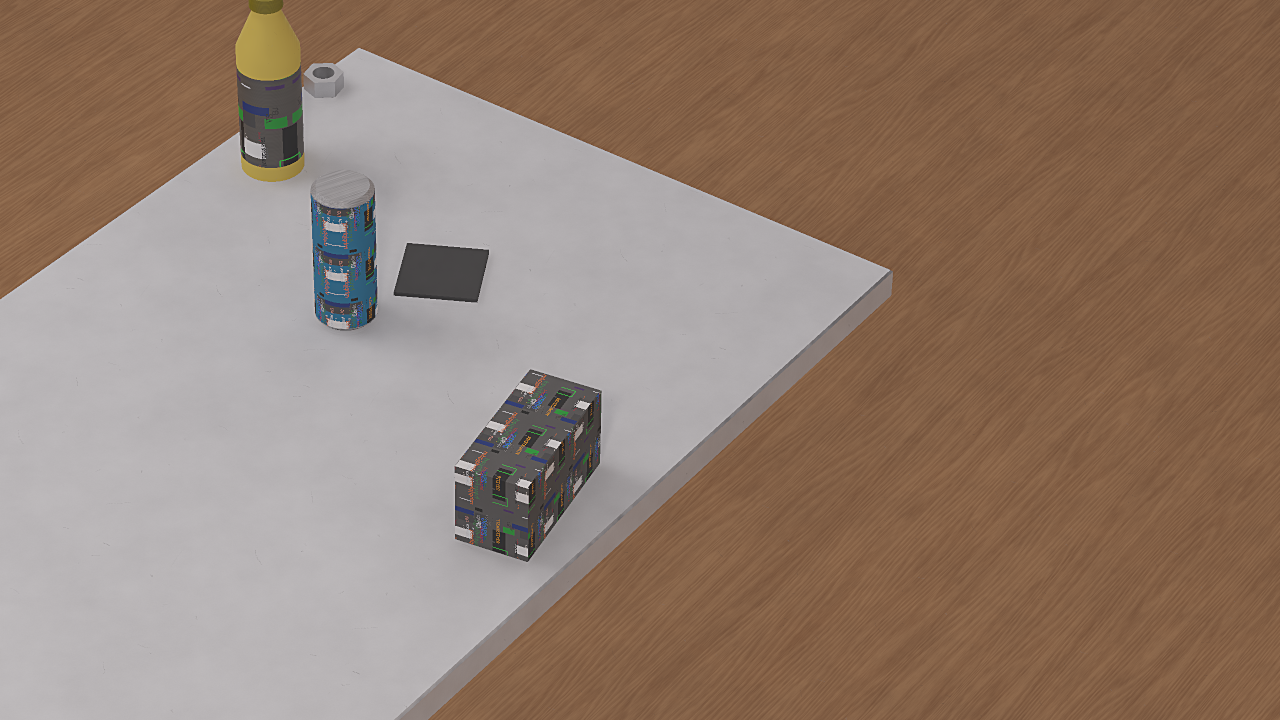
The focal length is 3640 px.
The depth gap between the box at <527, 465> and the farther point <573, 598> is 1.2 m.
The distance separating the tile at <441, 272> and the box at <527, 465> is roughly 0.4 m.
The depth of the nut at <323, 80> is 3.3 m.
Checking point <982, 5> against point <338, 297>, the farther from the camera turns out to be point <982, 5>.
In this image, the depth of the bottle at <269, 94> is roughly 3.2 m.
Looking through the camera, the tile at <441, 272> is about 3.1 m away.
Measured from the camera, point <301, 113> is 3.2 m away.
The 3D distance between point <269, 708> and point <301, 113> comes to 0.7 m.
